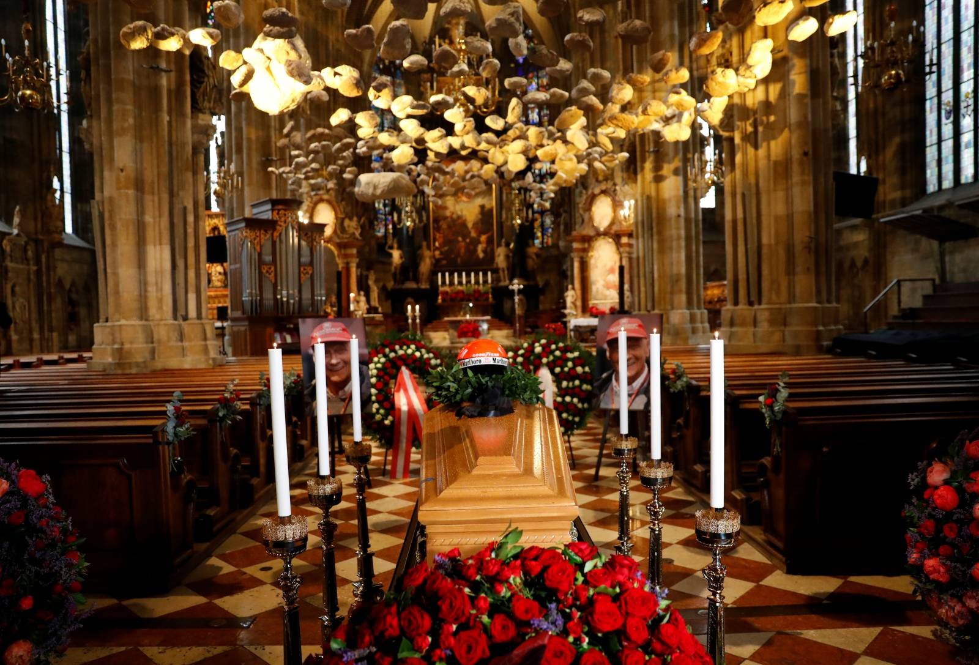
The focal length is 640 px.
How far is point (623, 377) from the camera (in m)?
2.340
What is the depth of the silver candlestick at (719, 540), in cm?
145.9
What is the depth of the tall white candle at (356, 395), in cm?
233.9
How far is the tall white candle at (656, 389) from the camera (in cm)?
193.7
